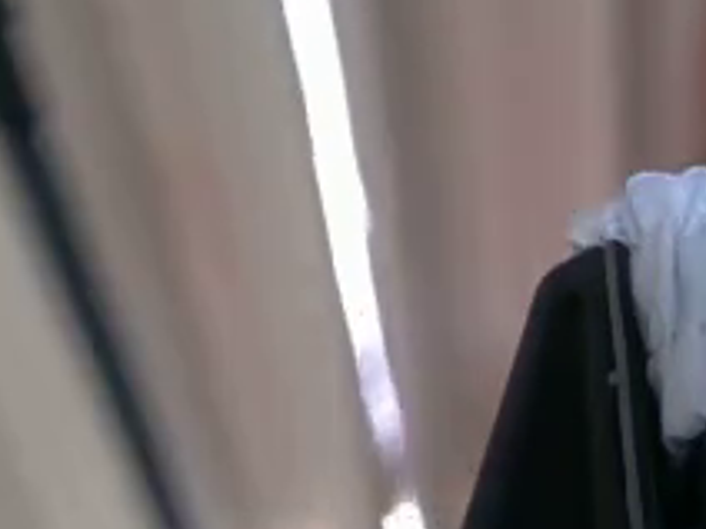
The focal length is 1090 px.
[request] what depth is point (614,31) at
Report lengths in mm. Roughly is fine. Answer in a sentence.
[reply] It's 758 millimetres away.
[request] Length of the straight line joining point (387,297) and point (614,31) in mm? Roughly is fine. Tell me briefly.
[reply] Roughly 275 millimetres in a straight line.
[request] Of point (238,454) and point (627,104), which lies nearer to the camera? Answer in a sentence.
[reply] The nearer one is point (627,104).
